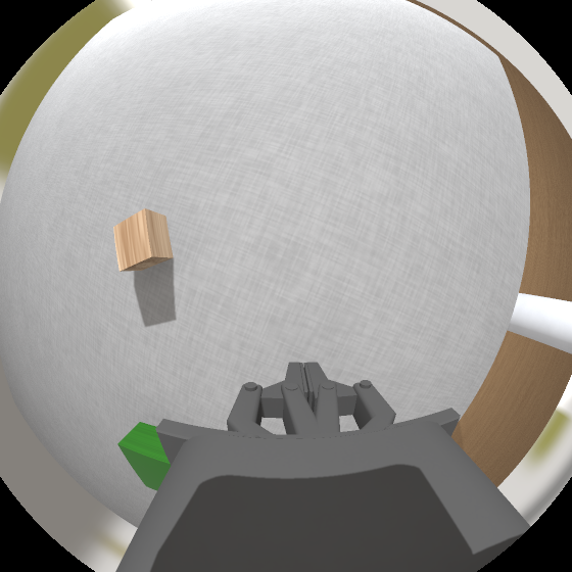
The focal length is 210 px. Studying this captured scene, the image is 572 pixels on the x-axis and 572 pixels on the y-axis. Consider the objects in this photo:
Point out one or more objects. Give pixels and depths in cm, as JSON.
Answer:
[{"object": "block", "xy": [142, 241], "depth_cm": 9.1}]

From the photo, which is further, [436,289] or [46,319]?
[46,319]

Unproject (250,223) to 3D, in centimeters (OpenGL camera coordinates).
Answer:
(-1.8, 3.3, -10.7)

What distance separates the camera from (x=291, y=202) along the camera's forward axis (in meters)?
0.10

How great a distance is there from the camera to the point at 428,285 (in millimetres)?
105

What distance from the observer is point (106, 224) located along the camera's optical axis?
0.369ft

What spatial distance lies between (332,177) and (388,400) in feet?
0.45

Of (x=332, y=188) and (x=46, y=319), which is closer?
(x=332, y=188)

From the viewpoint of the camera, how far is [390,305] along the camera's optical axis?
0.11 m

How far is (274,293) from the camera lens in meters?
0.11

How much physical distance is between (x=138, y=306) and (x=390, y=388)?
0.17 m

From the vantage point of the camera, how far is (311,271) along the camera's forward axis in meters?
0.11

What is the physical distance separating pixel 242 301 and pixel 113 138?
0.18 metres

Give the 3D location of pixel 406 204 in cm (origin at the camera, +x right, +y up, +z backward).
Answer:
(6.8, 4.6, -10.1)

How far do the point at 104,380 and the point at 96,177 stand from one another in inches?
6.78

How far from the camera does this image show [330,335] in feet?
0.36

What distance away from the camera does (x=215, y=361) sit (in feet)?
0.38

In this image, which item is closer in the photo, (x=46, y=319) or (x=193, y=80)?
(x=193, y=80)
